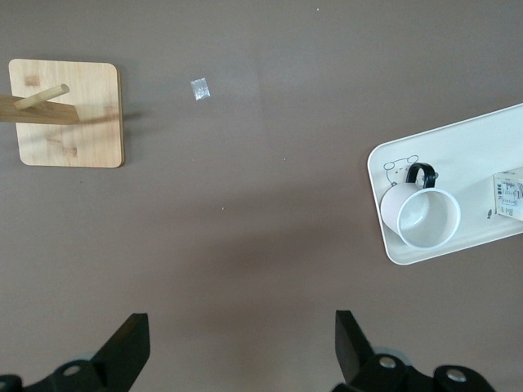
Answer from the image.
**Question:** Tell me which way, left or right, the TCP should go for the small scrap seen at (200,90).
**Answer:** left

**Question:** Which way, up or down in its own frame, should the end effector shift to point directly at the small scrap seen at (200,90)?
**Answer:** up

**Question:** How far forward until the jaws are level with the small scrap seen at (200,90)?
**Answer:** 34.8 cm

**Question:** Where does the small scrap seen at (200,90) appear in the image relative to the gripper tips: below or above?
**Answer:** above

